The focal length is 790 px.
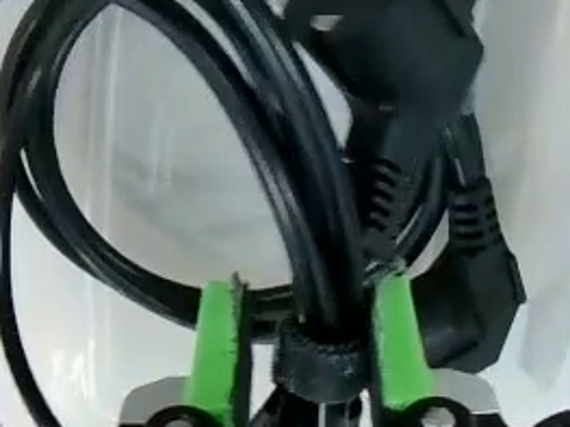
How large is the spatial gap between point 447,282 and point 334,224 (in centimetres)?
9.8

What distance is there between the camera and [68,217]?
24.8cm

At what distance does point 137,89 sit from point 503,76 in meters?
0.119

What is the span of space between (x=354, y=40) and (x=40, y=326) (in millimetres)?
190

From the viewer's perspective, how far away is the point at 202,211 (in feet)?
0.888

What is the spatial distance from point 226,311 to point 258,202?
0.412 ft

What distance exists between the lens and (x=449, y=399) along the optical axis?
0.369 feet

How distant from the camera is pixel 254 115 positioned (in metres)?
0.135

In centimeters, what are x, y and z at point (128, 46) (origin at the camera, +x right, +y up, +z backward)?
(-5.2, 5.4, -25.1)

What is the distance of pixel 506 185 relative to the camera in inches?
9.75

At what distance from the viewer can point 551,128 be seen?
23.9 centimetres

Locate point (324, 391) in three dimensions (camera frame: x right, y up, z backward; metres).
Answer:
(0.007, -0.033, -0.142)

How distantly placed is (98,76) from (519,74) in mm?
138

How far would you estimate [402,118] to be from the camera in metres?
0.171

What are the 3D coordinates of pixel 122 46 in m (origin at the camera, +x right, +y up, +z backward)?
(-0.054, 0.054, -0.252)

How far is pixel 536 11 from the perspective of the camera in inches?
8.72

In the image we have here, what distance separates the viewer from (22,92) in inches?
8.93
